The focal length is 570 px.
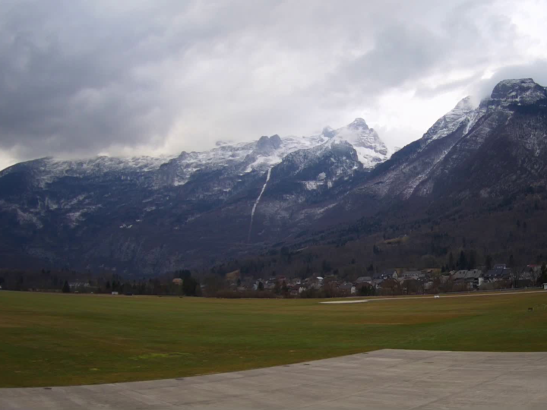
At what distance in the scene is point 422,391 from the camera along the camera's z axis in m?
30.5

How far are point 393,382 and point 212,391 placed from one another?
35.4ft

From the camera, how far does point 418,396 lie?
29374 millimetres

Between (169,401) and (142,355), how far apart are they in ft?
53.0

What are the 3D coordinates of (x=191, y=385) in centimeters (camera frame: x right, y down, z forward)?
(-468, 1035, 3260)

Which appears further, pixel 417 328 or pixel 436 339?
pixel 417 328

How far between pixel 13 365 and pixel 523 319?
176ft

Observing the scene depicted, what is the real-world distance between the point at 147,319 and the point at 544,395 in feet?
186

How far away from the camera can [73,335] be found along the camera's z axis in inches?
2032

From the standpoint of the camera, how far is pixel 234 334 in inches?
2390

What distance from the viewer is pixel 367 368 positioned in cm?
3898

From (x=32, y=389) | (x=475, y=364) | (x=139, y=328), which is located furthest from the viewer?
(x=139, y=328)

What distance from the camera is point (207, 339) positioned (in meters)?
55.4

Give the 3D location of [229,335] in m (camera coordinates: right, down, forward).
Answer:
(-4.57, 13.63, 59.15)

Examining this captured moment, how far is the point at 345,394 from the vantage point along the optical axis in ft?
100

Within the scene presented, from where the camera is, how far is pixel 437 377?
34.3 m

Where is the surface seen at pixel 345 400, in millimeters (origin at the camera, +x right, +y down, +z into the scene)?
(3726, 10067, 28932)

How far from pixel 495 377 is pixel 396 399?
27.2 ft

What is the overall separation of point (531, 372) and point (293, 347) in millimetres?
22004

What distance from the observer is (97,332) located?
55868mm

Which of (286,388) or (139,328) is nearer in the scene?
(286,388)

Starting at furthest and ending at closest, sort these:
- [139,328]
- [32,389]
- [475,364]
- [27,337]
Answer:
[139,328], [27,337], [475,364], [32,389]

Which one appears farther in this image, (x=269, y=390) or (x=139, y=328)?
(x=139, y=328)
